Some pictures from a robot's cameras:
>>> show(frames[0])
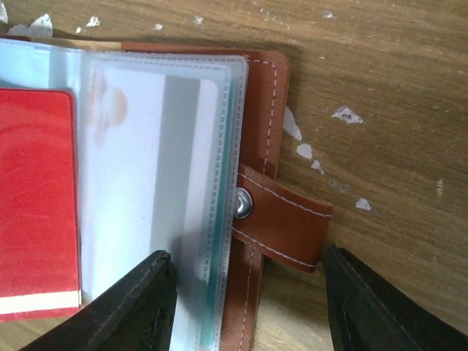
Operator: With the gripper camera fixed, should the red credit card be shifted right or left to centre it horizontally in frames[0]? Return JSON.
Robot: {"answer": "right"}
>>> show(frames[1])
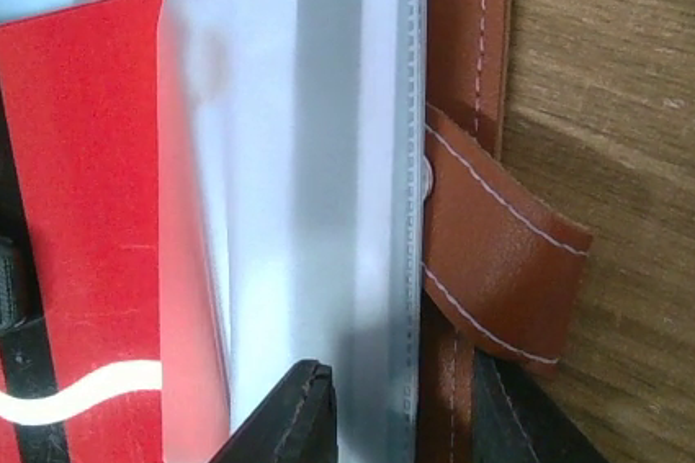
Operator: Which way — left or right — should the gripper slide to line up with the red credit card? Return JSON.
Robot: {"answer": "left"}
